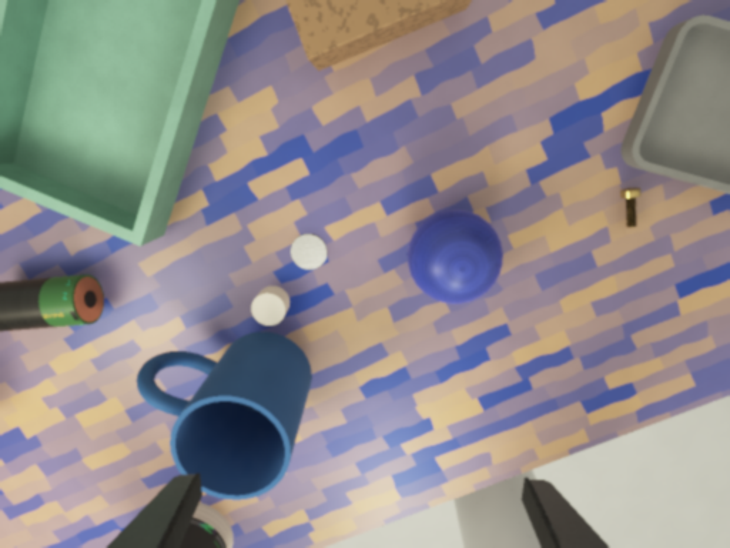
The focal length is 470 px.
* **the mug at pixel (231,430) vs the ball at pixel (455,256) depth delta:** 2.4 inches
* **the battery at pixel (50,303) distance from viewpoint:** 11.5 inches
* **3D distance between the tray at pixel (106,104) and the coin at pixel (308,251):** 6.0 inches
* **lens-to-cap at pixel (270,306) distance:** 12.0 inches
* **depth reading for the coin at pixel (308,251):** 12.2 inches
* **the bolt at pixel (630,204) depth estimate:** 11.4 inches
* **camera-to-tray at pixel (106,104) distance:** 11.3 inches
